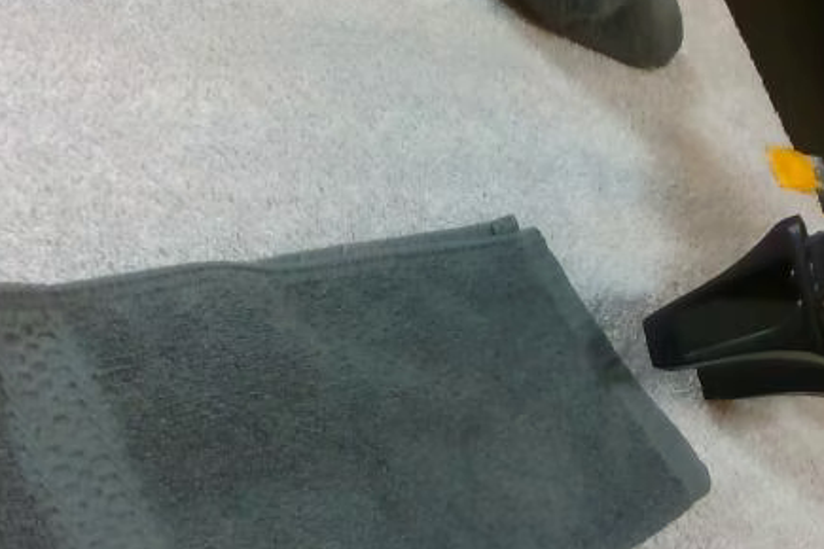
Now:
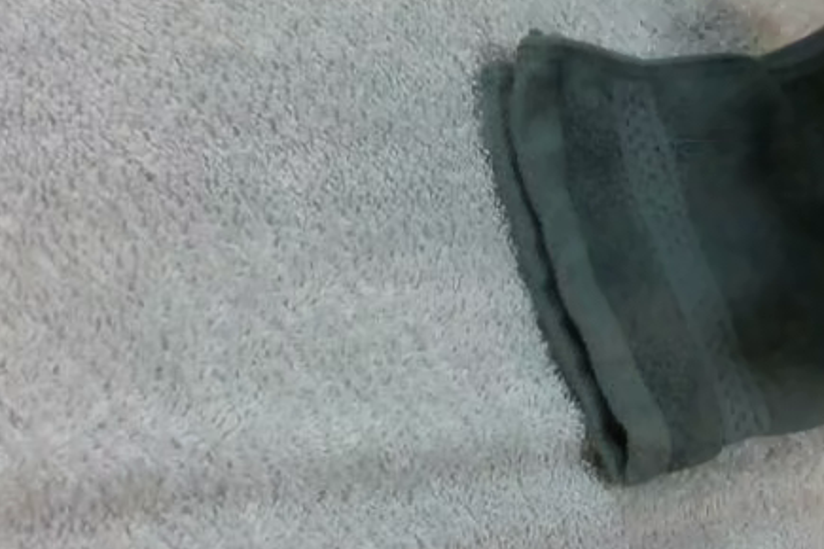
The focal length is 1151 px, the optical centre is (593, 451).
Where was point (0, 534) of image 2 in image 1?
out of view
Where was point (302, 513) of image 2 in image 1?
out of view
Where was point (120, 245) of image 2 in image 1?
out of view
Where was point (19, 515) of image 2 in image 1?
out of view
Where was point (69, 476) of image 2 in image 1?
out of view
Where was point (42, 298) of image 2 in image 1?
out of view
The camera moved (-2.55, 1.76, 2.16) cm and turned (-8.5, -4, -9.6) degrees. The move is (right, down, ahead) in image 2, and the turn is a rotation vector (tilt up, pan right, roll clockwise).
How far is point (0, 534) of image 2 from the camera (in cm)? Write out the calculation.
In image 1: out of view, so can't triangulate
Depth ≈ 24.5 cm
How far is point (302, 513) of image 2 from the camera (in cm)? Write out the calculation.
In image 1: out of view, so can't triangulate
Depth ≈ 29.1 cm
